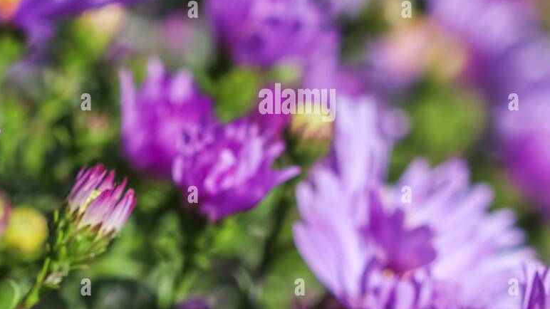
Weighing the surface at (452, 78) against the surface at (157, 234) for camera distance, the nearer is the surface at (157, 234).
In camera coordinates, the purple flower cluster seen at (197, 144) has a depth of 19.3 cm.
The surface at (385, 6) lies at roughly 25.2 cm from the camera.
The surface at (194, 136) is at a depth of 19.4 cm.
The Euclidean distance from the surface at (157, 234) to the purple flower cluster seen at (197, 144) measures 1.8 cm.
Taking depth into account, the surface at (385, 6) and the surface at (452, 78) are 2.4 cm apart.
